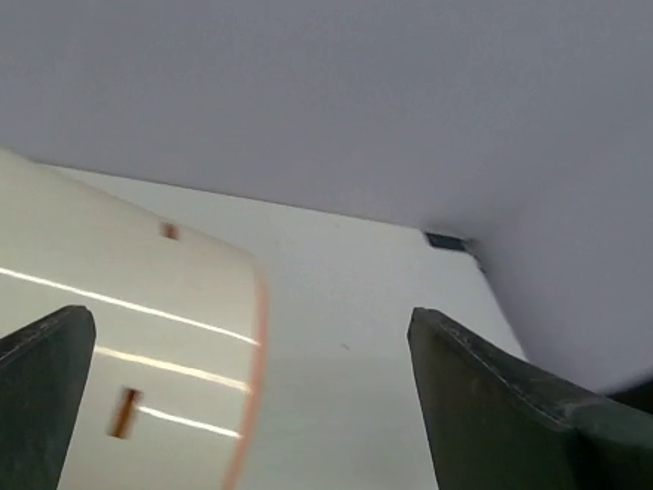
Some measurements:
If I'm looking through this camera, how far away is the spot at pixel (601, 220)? The spot at pixel (601, 220) sits about 97.1 centimeters away.
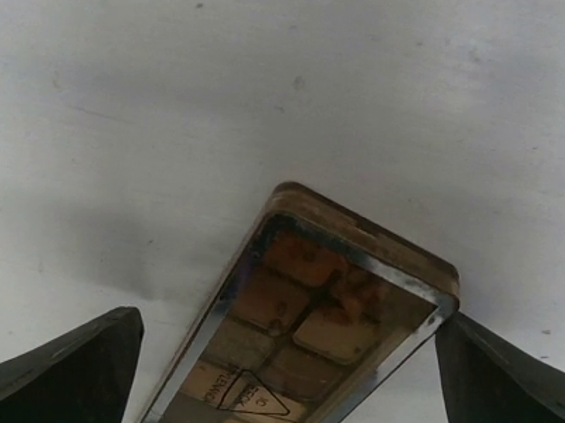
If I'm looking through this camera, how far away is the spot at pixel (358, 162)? The spot at pixel (358, 162) sits about 12.2 centimeters away.
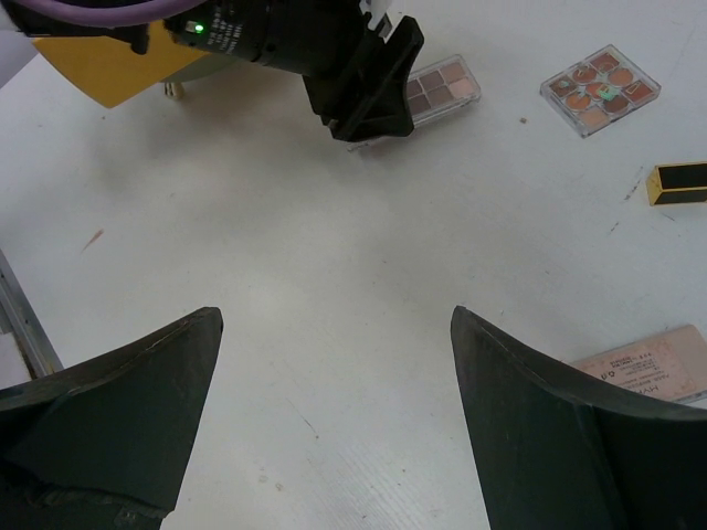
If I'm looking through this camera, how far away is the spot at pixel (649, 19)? The spot at pixel (649, 19) sits about 39.1 centimeters away.
